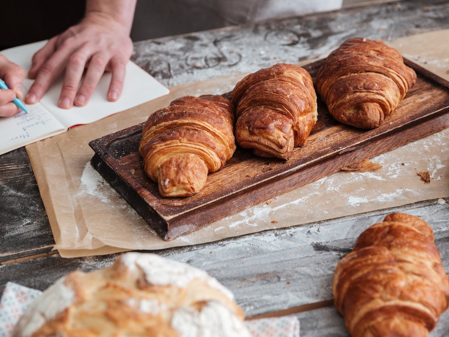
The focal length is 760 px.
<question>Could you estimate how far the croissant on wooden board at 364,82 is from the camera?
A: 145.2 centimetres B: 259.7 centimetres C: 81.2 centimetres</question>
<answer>C</answer>
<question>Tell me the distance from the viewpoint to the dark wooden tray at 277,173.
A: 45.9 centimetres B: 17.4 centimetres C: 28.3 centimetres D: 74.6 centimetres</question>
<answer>D</answer>
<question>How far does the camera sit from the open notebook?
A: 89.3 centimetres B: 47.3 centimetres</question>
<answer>A</answer>
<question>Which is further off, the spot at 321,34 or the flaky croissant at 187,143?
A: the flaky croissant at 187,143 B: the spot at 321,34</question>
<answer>B</answer>
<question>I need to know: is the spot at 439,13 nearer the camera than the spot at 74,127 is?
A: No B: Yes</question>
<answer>A</answer>
